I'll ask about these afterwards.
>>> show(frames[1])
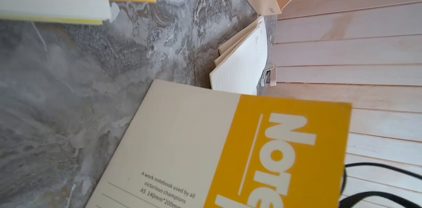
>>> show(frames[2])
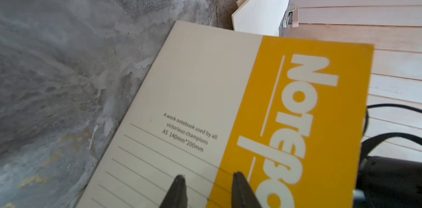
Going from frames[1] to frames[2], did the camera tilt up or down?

down

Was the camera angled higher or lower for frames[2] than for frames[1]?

lower

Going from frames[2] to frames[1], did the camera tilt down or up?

up

